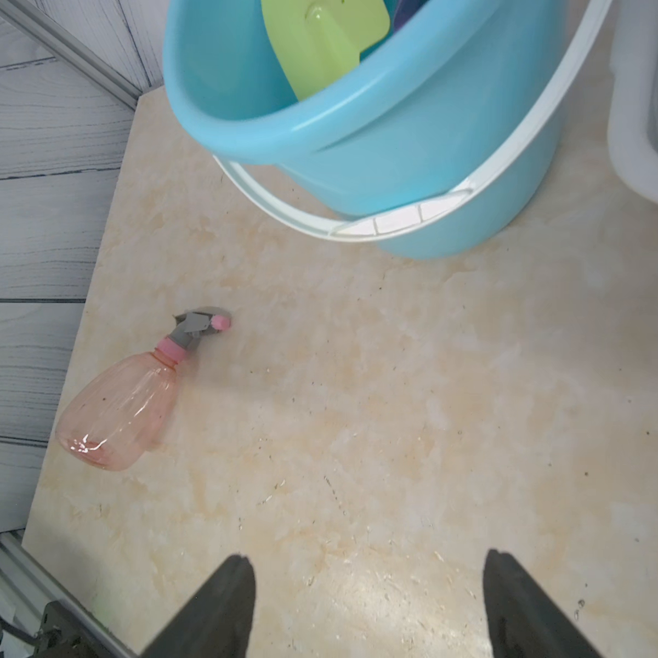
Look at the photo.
**Question:** Which vertical rule-of-thirds line is the white basket near x=630, y=126 farther from: right or left?
**Answer:** left

**Question:** If you cut the picture in two and binned the half without the part of the white basket near x=630, y=126, which half, right or left, did you bin?
**Answer:** left

